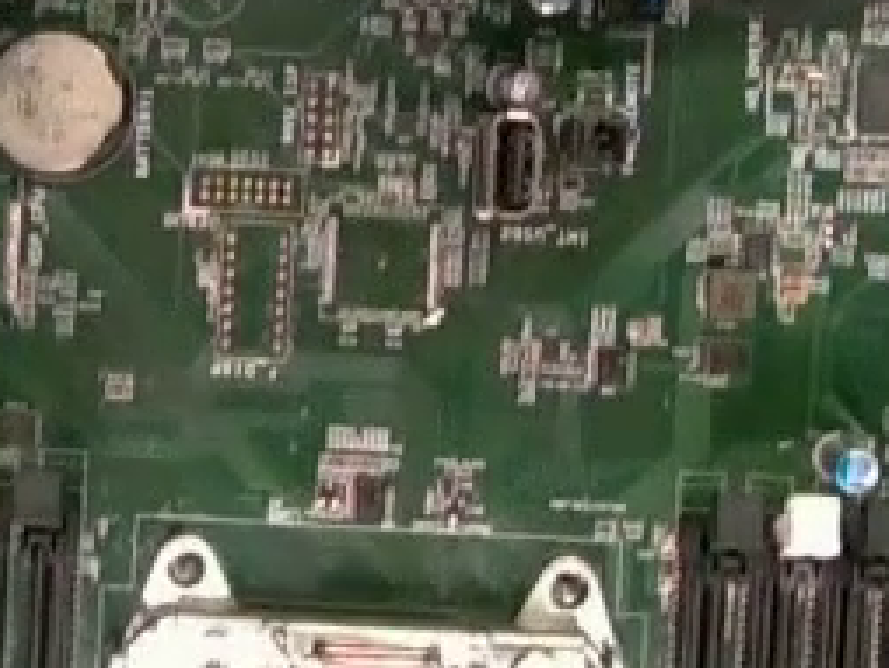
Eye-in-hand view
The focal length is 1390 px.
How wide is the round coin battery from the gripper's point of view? Approximately 2.2 centimeters.
